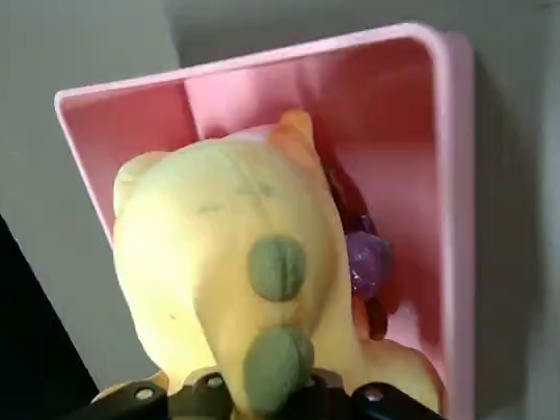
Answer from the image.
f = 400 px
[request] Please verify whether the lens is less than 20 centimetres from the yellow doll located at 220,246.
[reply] yes
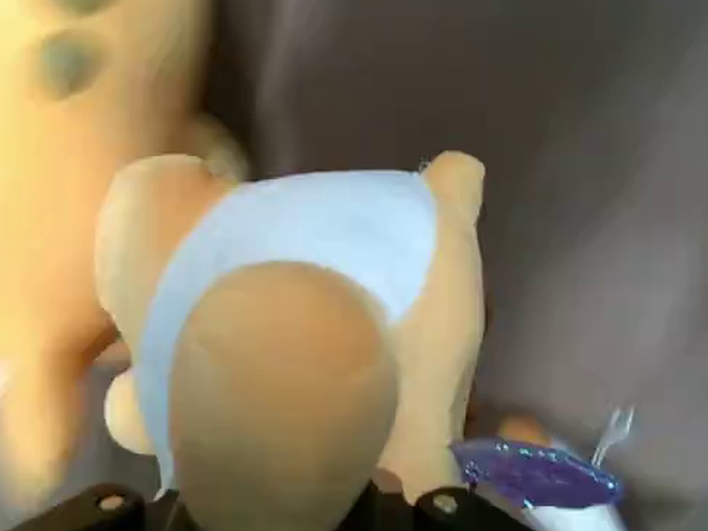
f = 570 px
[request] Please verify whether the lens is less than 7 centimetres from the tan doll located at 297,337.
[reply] no
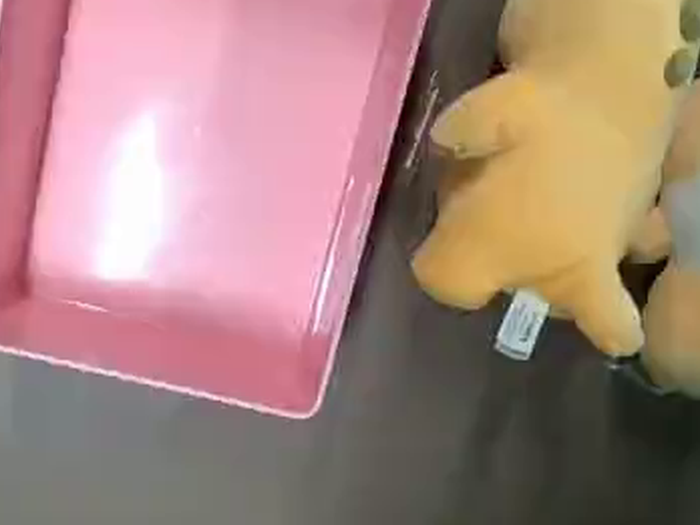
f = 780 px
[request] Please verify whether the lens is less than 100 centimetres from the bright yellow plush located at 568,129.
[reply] yes
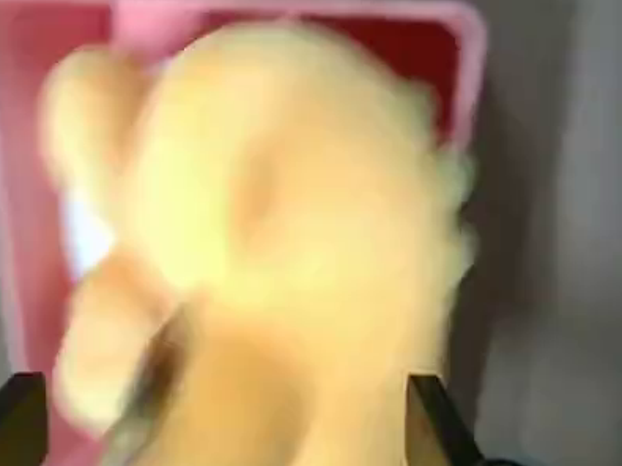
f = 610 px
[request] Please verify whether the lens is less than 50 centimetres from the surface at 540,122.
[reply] yes
